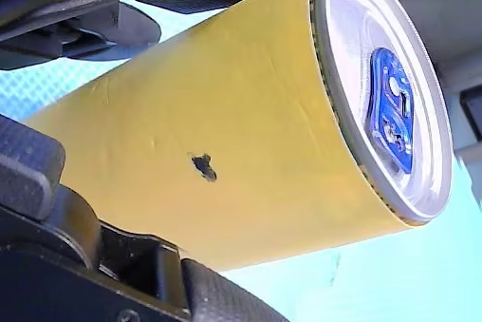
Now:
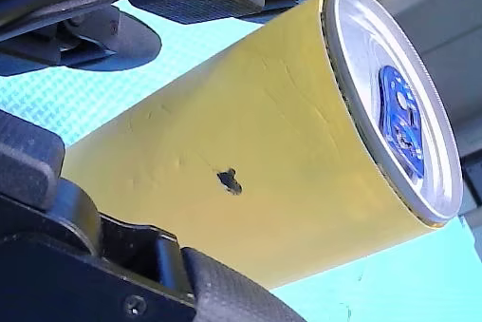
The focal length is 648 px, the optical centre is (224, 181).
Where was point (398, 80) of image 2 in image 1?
[393, 63]
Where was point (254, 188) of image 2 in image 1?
[230, 177]
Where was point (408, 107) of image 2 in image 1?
[400, 93]
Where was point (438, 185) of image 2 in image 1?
[427, 176]
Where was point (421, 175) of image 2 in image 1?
[408, 170]
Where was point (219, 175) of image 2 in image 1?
[194, 159]
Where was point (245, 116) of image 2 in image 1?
[223, 101]
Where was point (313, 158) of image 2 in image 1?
[293, 153]
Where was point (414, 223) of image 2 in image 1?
[395, 223]
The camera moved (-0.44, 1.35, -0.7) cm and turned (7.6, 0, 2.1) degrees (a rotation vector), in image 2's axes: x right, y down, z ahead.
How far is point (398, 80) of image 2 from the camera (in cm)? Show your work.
Same point in image 1: (393, 63)
Lens distortion: too large to triangulate
Depth: about 13.8 cm
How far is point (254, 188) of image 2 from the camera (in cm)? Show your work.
Same point in image 1: (230, 177)
Lens distortion: small
Corrected for the turn = (230, 177) rotated by (-7.6, 0, -2.1) degrees = (231, 263)
Shift in y = 263 - 188 = 75 px
Pixels from centre = 263 - 181 = 82 px
Depth = (focal length * move down - pixels from centre * move ahead) / shift = (648 * 1.35 - 82 * (-0.7)) / 75 = (874.8 - (-57.4)) / 75 = 932.2 / 75 = 12.4 cm
